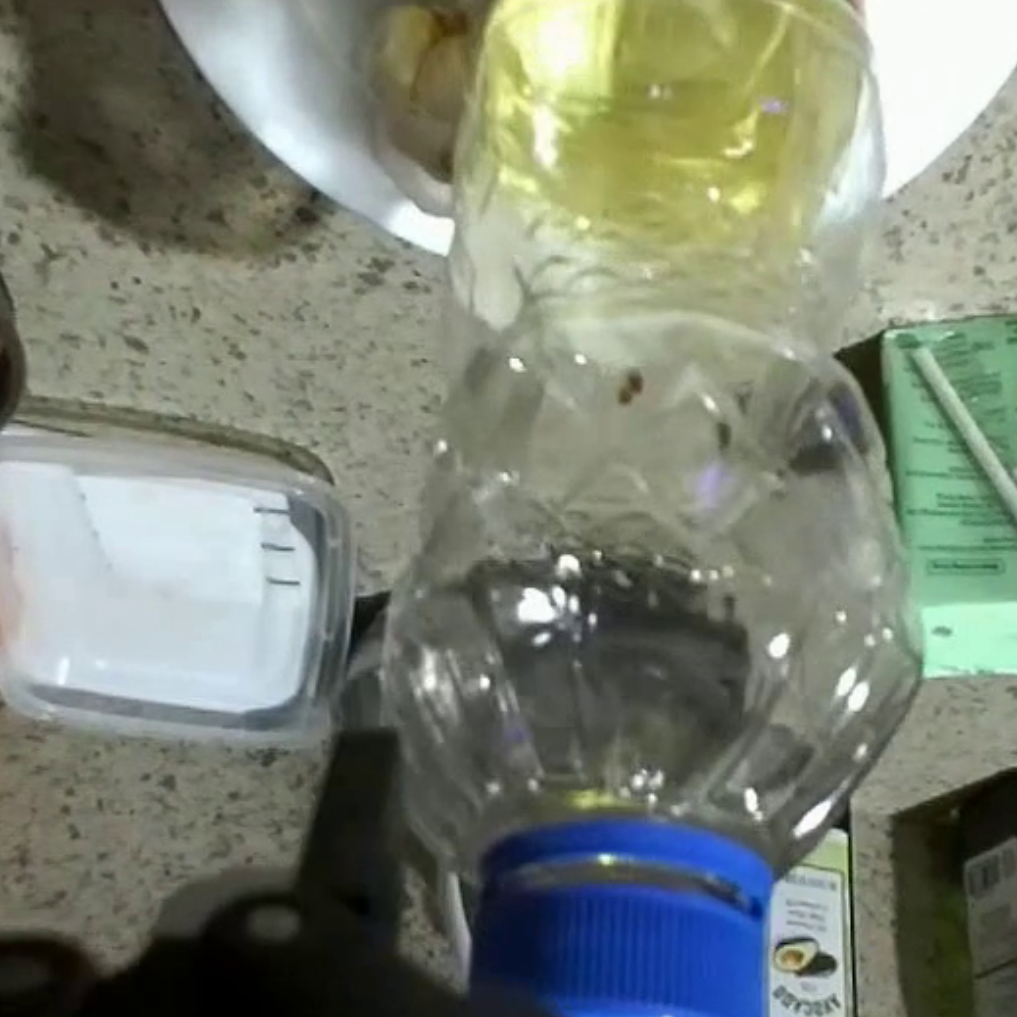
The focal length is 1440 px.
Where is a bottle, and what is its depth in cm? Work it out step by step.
Location: (647, 649)
Endpoints: (402, 577), (865, 771)
Apparent span = sqrt((865 - 402)^2 + (771 - 577)^2) = 502 px
Real span: about 7.5 cm
Distance = focal length * real span / apparent span = 1440 * 7.5 / 502 = 21.5 cm
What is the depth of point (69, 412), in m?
0.53
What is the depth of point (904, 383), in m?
0.45
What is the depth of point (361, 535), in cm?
58.3
